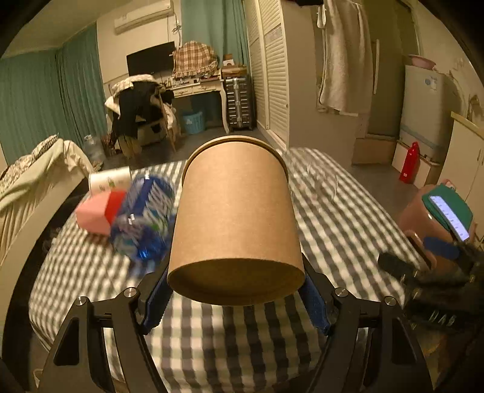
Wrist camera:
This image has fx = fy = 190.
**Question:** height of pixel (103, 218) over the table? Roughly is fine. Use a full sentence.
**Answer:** Measured up from the table, pixel (103, 218) is at 5 cm.

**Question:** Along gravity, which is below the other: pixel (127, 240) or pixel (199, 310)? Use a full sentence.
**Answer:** Of pixel (127, 240) and pixel (199, 310), pixel (199, 310) is lower.

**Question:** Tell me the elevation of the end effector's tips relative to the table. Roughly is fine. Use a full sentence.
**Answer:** To bring its tips level with the table, the hand must descend 6 cm.

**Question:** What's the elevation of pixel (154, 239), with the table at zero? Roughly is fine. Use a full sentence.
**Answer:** Relative to the table, the height of pixel (154, 239) is 4 cm.

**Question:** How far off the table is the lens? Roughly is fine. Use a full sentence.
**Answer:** The lens's height over the table is 16 cm.

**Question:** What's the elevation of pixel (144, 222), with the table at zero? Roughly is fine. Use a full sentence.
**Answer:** Measured up from the table, pixel (144, 222) is at 6 cm.

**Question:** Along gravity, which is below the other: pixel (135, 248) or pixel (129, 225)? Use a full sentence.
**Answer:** The one that's lower is pixel (135, 248).

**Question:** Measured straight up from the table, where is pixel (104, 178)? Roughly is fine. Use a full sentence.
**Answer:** Relative to the table, the height of pixel (104, 178) is 6 cm.

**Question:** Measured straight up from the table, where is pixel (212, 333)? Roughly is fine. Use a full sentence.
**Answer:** Relative to the table, the height of pixel (212, 333) is 0 cm.

